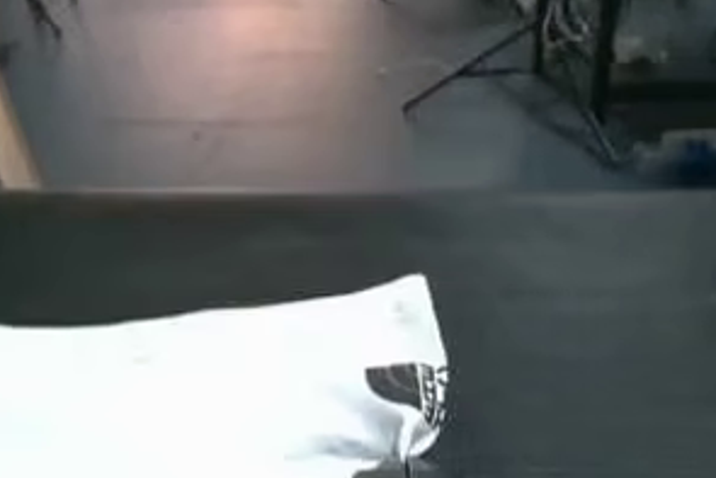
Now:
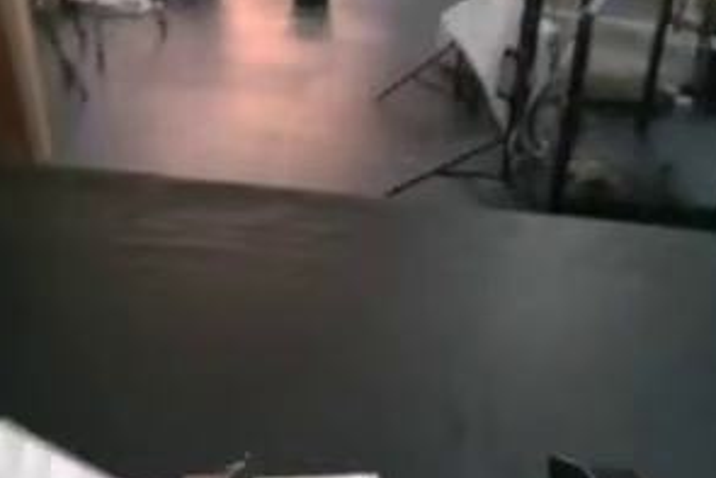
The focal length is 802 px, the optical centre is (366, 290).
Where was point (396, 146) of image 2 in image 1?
[410, 48]
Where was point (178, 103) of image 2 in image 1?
[162, 29]
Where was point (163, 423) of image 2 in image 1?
out of view
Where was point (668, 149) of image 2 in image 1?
[715, 11]
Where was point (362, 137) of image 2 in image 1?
[370, 41]
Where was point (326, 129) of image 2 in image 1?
[328, 38]
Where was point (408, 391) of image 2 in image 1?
out of view
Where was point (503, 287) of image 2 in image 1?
out of view
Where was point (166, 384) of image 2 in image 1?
out of view
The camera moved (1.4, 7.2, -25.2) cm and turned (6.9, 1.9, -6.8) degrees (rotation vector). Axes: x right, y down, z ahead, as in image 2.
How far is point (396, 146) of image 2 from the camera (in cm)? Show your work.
Match in image 1: (410, 48)
Lens distortion: small
Corrected for the turn = (410, 48) rotated by (-6.9, -1.9, 6.8) degrees = (404, 155)
Shift in y = 155 - 146 = 9 px, too small to triangulate
Estimated depth: about 297.5 cm
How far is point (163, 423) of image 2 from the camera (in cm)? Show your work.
Match in image 1: out of view, so can't triangulate
Estimated depth: about 37.4 cm
